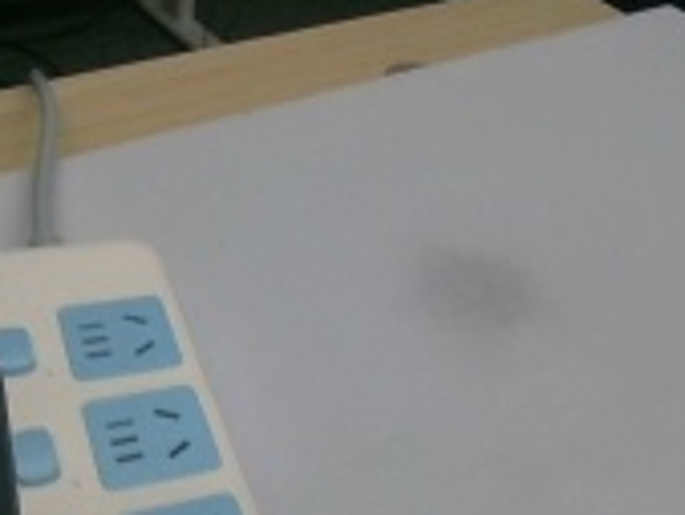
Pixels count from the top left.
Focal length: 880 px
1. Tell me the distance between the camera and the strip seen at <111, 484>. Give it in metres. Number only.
0.239
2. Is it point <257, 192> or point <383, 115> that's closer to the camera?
point <257, 192>
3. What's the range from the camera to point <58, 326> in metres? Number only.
0.282
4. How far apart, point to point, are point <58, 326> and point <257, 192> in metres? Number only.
0.144
